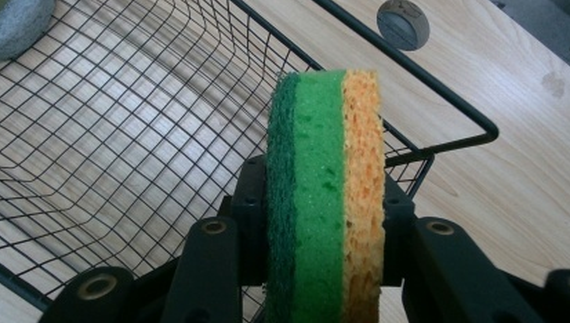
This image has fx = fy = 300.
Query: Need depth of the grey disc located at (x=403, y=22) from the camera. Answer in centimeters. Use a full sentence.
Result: In this image, the depth of the grey disc located at (x=403, y=22) is roughly 26.9 centimeters.
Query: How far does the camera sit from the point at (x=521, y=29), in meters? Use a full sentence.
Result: The range from the camera to the point at (x=521, y=29) is 0.282 meters.
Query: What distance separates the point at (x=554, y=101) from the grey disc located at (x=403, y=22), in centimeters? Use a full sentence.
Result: As the crow flies, the point at (x=554, y=101) to the grey disc located at (x=403, y=22) is 15.5 centimeters.
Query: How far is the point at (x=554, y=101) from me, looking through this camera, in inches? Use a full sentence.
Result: Along the camera's viewing axis, the point at (x=554, y=101) is 10.8 inches out.
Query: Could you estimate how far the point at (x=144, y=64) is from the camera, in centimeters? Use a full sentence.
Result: The distance between the lens and the point at (x=144, y=64) is 20.4 centimeters.
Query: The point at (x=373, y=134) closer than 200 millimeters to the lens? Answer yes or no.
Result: yes
